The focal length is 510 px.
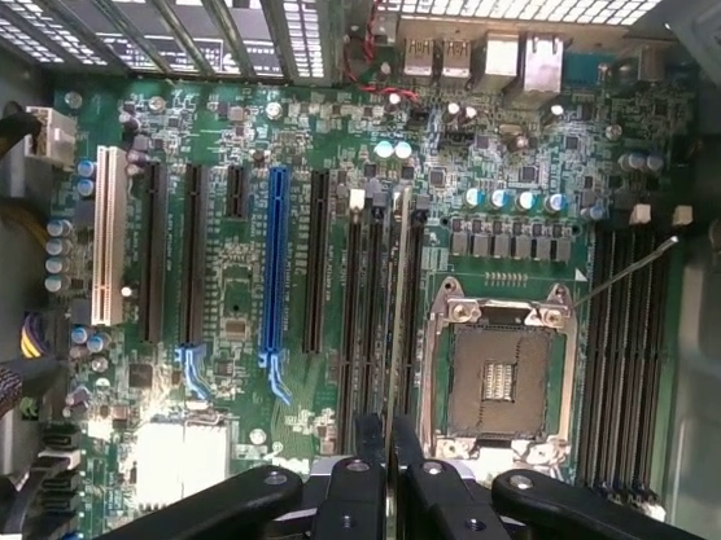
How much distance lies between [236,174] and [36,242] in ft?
0.352

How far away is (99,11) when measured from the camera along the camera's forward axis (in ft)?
0.606

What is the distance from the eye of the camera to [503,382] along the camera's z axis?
26.0 centimetres

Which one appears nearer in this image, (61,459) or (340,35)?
(340,35)

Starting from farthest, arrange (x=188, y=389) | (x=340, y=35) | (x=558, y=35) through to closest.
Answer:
(x=188, y=389) > (x=558, y=35) > (x=340, y=35)

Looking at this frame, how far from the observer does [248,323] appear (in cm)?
25.4

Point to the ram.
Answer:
[396,295]

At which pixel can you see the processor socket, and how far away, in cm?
(497, 374), 26.0 cm

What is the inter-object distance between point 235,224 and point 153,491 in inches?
5.50

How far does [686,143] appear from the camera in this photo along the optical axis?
0.263 metres

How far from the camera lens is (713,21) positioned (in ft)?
0.639

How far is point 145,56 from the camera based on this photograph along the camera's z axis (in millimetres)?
225

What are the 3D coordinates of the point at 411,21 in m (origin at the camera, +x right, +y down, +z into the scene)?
(0.022, -0.107, 0.222)

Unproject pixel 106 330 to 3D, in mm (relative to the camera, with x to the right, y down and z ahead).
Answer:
(-128, 31, 250)

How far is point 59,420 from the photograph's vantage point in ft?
0.815

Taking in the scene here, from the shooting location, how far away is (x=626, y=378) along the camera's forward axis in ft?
0.856

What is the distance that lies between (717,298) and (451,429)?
14.0 centimetres

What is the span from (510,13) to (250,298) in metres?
0.172
